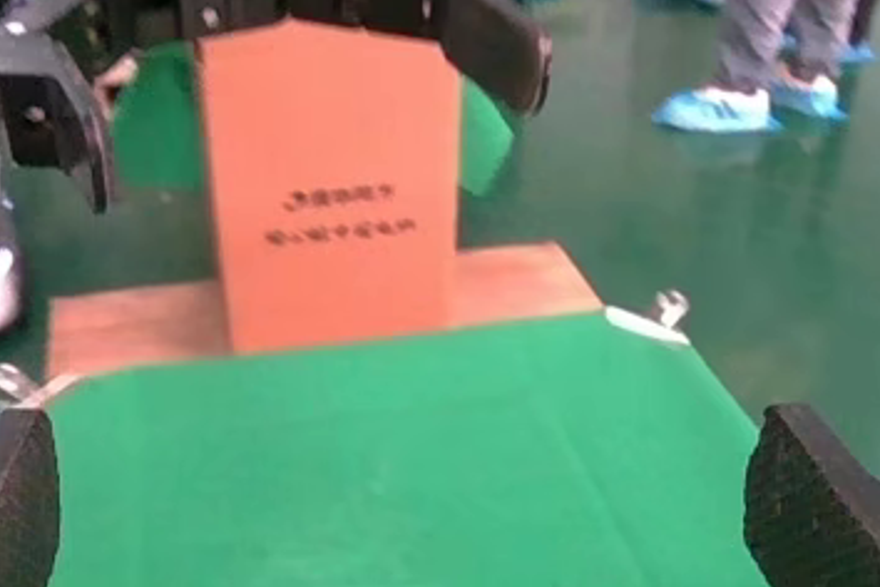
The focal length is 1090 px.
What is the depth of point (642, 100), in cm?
309.6
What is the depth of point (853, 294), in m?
2.228
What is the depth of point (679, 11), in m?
3.692
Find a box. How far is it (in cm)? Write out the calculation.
Position in the image: (329, 103)
Edges: (212, 192), (457, 169)
Size in the image = sqrt((457 - 212)**2 + (192 - 169)**2) = 246 px
Actual size ~ 37.5 cm
Distance = focal length * actual size / size in the image = 1090 * 37.5 / 246 = 166.2 cm
